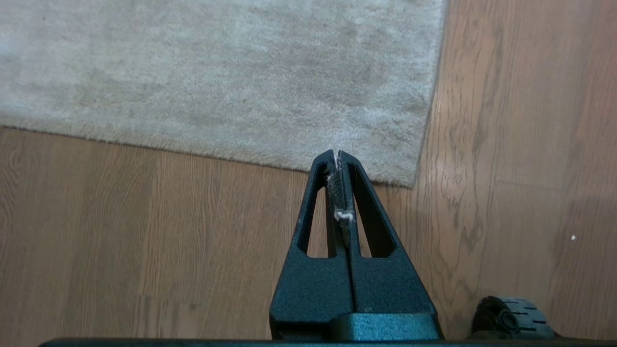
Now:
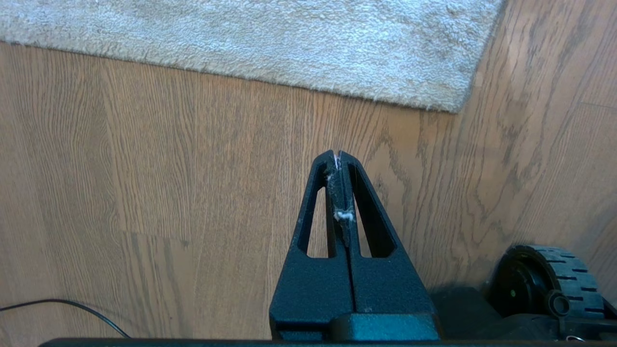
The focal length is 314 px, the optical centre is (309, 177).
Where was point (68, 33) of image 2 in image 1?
[141, 134]
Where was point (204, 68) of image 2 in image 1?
[231, 157]
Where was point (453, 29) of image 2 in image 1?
[398, 131]
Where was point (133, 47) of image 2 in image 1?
[184, 143]
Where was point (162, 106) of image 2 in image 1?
[196, 184]
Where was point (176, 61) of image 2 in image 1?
[212, 152]
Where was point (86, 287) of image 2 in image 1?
out of view
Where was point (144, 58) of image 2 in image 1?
[190, 150]
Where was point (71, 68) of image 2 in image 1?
[135, 157]
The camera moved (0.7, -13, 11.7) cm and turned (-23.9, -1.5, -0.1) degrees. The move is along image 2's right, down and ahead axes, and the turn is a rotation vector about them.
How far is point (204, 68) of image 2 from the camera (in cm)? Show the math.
Same point in image 1: (231, 157)
Lens distortion: small
Corrected for the turn = (231, 157) rotated by (23.9, 1.5, 0.1) degrees = (231, 14)
Shift in y = 14 - 68 = -54 px
Pixels from centre = 14 - 177 = -163 px
Depth = (focal length · move down - pixels from centre · move ahead) / shift = (314 · (-13) - (-163) · 11.7) / (-54) = (-4082 - (-1907.1)) / (-54) = -2174.9 / (-54) = 40.3 cm
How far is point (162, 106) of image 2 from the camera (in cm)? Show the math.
Same point in image 1: (196, 184)
Lens distortion: small
Corrected for the turn = (196, 184) rotated by (23.9, 1.5, 0.1) degrees = (197, 47)
Shift in y = 47 - 106 = -59 px
Pixels from centre = 47 - 177 = -130 px
Depth = (focal length · move down - pixels from centre · move ahead) / shift = (314 · (-13) - (-130) · 11.7) / (-59) = (-4082 - (-1521)) / (-59) = -2561 / (-59) = 43.4 cm
